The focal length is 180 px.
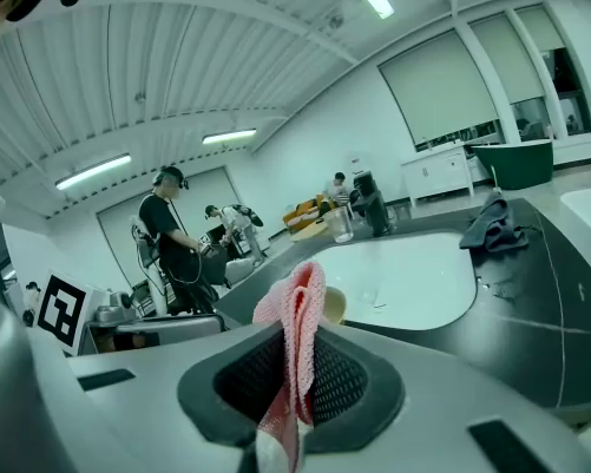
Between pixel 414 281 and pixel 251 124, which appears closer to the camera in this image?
pixel 414 281

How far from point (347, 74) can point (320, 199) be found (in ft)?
8.921

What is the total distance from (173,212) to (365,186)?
4628 mm

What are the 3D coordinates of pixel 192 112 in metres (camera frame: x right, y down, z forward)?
(-1.658, -1.993, 2.284)

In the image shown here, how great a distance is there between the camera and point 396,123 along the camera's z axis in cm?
262.4

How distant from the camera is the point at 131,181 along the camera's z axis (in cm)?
308.6

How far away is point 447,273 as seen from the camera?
237 mm

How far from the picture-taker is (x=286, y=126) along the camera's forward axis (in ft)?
13.339

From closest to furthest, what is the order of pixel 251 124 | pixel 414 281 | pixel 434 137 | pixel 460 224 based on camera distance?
1. pixel 414 281
2. pixel 460 224
3. pixel 434 137
4. pixel 251 124

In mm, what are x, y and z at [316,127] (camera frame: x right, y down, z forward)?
(479, -2440, 3615)

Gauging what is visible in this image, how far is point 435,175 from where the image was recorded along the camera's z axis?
2192 millimetres

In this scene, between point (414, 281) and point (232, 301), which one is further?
point (232, 301)

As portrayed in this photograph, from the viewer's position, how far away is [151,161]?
2963mm

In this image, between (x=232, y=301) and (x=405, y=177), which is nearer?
(x=232, y=301)

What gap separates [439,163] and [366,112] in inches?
66.56

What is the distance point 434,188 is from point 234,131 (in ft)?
11.722

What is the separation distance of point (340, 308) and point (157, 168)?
482.6 cm

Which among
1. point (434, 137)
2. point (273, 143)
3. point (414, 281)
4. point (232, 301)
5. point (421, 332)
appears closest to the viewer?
point (421, 332)

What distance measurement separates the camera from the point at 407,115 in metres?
2.461

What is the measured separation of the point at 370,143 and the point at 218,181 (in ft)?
12.832

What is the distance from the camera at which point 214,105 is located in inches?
93.79

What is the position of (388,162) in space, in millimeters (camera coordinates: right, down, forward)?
(1791, -1422, 3043)

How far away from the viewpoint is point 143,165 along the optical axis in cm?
290.9
